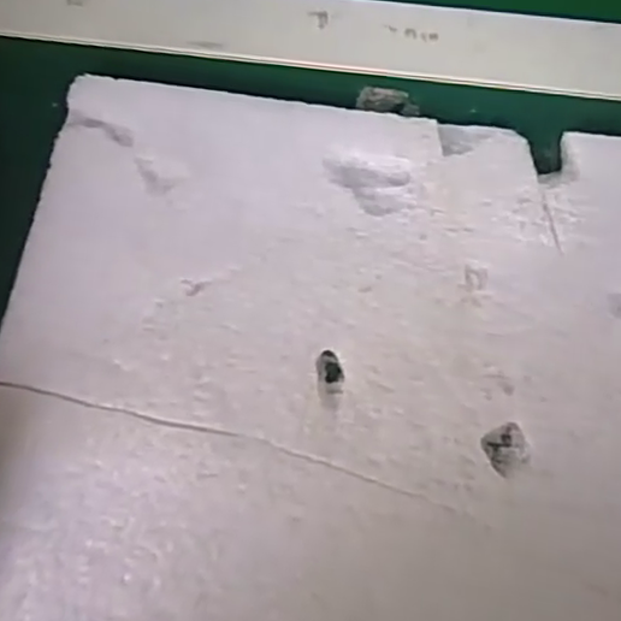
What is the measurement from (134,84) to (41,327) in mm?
115

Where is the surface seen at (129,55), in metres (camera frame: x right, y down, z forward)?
(-0.088, -0.124, 0.355)

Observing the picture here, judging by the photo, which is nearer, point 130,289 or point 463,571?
point 463,571

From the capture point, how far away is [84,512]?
0.31 meters

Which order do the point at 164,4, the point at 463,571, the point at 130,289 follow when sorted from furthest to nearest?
the point at 164,4 > the point at 130,289 > the point at 463,571

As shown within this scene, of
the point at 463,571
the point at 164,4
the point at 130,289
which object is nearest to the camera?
the point at 463,571

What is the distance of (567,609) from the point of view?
0.29 m

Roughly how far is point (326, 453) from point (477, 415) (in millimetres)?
61

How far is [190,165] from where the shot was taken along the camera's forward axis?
1.091 feet

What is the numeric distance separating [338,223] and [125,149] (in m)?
0.10

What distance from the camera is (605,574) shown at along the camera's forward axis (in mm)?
293

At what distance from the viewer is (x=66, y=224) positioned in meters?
0.34

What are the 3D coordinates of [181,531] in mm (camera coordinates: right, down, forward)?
(-48, 81, 307)

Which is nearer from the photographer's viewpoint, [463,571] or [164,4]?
[463,571]

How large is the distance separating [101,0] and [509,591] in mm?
324

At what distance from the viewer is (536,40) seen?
33.8 cm

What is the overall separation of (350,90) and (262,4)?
0.07 m

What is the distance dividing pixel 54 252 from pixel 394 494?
0.17m

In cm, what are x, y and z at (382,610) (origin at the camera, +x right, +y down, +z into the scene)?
(2.7, 10.8, 29.8)

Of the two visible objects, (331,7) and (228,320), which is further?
(331,7)

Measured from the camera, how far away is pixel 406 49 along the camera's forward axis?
0.35 metres

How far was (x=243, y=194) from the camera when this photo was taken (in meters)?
0.33

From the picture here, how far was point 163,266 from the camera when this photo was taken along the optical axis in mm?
328
